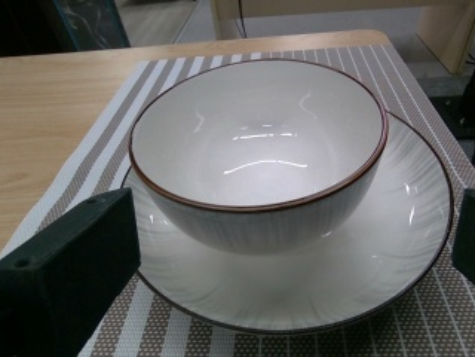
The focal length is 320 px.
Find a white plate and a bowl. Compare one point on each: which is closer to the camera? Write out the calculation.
White plate: pixel (305, 290), depth ≈ 15.8 cm
Bowl: pixel (230, 124), depth ≈ 19.9 cm
Depths: 15.8 < 19.9
Closer to the camera: white plate
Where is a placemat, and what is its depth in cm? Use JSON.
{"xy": [443, 322], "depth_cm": 14.9}
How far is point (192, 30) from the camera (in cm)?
227.6
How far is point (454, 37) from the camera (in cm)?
160.9
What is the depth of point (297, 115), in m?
0.196
